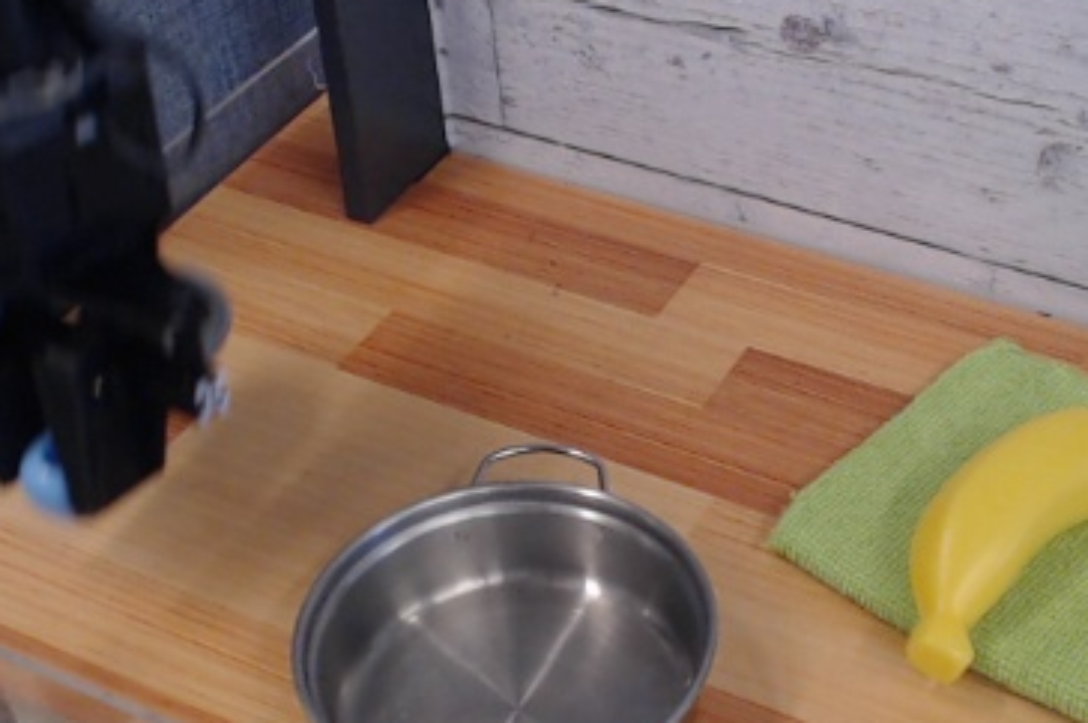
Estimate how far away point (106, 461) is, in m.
0.431
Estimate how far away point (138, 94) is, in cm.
41.7
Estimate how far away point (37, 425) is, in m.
0.462
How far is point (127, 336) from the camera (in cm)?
42.0
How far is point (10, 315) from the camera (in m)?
0.432
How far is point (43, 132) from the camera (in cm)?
39.5
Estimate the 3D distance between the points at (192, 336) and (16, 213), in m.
0.045
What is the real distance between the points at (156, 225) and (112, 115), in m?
0.030
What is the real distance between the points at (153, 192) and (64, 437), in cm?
6.2
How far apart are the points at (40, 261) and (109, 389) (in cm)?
3.3
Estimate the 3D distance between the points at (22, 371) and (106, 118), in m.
0.076
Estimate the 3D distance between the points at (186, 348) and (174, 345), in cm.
0.3
